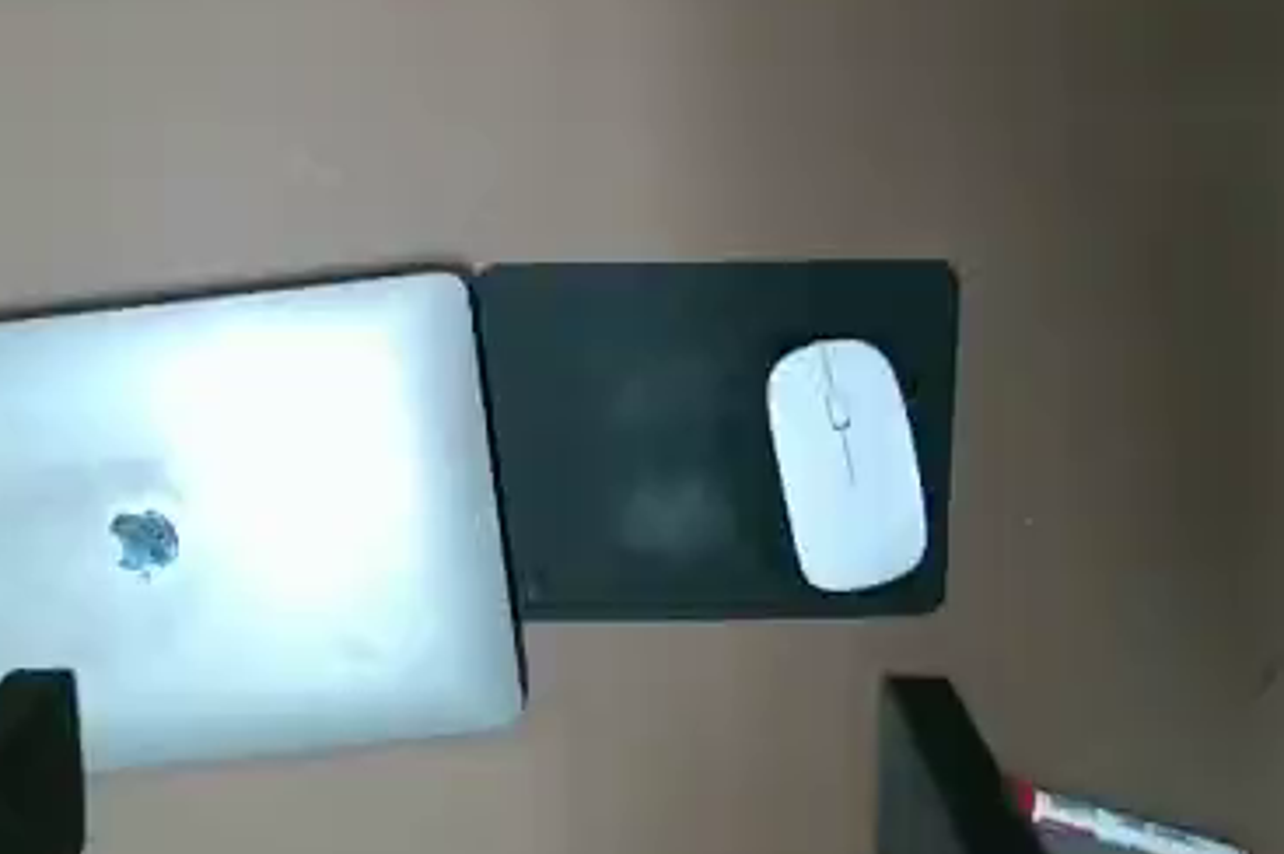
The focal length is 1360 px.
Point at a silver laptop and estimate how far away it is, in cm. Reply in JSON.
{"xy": [218, 505], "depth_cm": 59.0}
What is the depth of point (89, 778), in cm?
62.5
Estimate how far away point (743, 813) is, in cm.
63.1
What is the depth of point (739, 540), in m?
0.604
